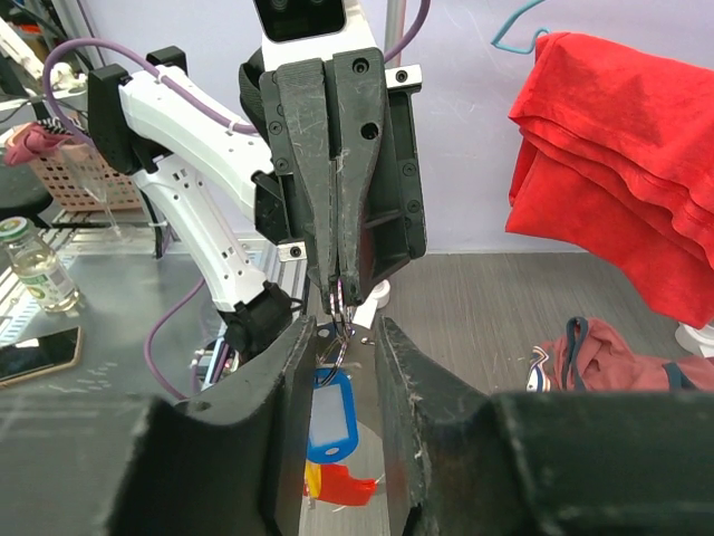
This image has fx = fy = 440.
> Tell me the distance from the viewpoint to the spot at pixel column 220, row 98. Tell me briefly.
Looking through the camera, the spot at pixel column 220, row 98 is about 707 millimetres away.
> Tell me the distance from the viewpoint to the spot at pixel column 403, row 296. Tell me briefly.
Looking through the camera, the spot at pixel column 403, row 296 is about 758 millimetres away.
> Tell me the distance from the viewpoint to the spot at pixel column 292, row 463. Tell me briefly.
Looking through the camera, the spot at pixel column 292, row 463 is about 93 millimetres away.
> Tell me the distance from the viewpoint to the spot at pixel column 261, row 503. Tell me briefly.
Looking through the camera, the spot at pixel column 261, row 503 is about 68 millimetres away.
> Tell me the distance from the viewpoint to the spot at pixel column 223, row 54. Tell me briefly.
Looking through the camera, the spot at pixel column 223, row 54 is about 661 millimetres away.
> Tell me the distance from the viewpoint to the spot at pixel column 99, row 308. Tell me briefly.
Looking through the camera, the spot at pixel column 99, row 308 is about 758 millimetres away.
